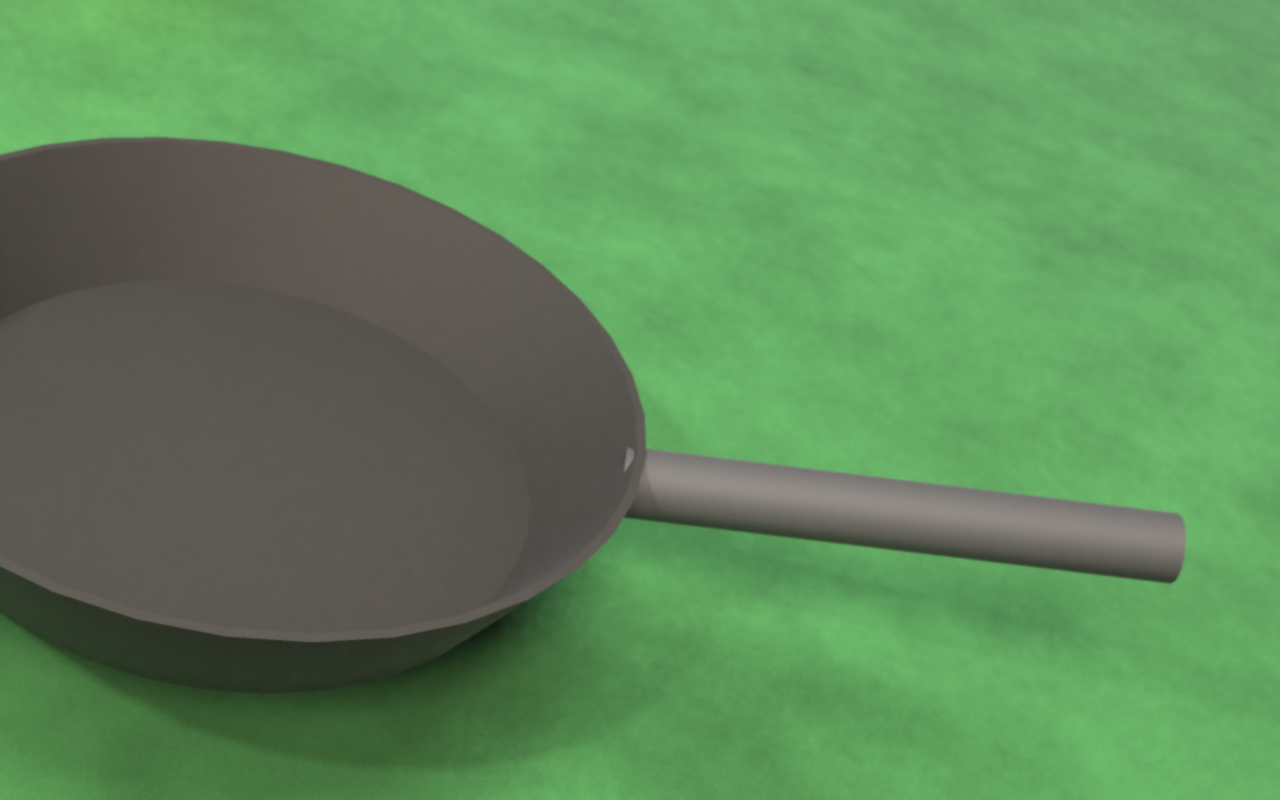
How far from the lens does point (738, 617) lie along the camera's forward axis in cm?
54.1

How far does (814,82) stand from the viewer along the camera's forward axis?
35.70 inches

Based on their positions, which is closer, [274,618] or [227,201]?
[274,618]

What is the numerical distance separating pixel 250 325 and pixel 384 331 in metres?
0.047

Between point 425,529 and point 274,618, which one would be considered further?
point 425,529

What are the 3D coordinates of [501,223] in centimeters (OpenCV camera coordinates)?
(-5.7, -7.2, 69.4)

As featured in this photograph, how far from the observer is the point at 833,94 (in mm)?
901

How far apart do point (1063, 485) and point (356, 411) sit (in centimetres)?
27.8

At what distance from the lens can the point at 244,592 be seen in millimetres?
481

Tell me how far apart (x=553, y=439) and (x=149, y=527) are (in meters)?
0.135

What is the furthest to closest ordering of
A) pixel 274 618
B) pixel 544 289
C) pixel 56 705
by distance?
pixel 544 289 > pixel 274 618 > pixel 56 705

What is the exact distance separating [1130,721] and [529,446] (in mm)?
218

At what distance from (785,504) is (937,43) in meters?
0.567

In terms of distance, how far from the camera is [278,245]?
60.0 cm

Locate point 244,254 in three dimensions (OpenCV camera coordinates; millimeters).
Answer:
(-139, -51, 598)

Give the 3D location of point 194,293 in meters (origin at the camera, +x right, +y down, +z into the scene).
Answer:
(-0.154, -0.037, 0.587)

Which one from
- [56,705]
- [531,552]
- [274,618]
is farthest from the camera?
[531,552]

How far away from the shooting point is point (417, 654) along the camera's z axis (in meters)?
0.458

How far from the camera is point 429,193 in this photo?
0.696 m

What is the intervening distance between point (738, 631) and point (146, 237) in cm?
24.3

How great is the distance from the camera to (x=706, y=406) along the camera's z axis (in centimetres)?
63.1

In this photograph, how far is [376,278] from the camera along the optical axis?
60.3 cm
